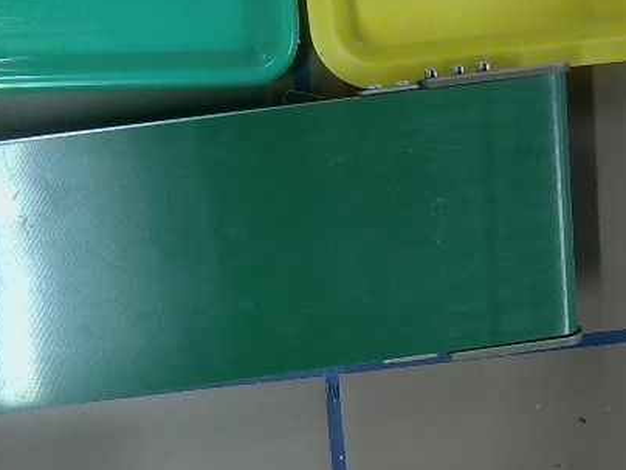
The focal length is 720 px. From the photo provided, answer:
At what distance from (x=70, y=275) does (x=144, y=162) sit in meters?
0.08

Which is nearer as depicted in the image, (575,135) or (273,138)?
(273,138)

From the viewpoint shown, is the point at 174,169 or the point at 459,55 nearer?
the point at 174,169

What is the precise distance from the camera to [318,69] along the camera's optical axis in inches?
17.60

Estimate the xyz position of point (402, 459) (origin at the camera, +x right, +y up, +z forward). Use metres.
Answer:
(0.063, -0.160, 0.503)

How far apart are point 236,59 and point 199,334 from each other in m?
0.16

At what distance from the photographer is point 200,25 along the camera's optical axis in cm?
44.0

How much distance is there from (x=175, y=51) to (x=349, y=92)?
0.11 metres

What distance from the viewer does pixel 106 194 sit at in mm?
397

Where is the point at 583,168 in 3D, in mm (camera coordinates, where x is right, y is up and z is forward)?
(176, 44, 457)

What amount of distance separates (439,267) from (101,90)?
8.63 inches

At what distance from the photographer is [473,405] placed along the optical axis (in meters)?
0.49

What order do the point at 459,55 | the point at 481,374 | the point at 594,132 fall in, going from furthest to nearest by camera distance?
the point at 481,374 > the point at 594,132 > the point at 459,55

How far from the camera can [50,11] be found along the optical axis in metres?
0.44

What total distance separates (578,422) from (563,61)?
26.1 centimetres

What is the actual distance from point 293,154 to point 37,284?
0.16 meters

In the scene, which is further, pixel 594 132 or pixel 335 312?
pixel 594 132

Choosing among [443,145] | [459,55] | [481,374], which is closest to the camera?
[443,145]

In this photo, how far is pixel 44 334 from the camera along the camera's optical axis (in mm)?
411

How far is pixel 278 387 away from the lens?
1.611 feet

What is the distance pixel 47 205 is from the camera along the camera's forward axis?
0.40 metres

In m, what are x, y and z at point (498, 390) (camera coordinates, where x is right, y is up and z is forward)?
(0.130, -0.109, 0.491)

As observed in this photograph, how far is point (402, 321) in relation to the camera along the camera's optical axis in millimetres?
407
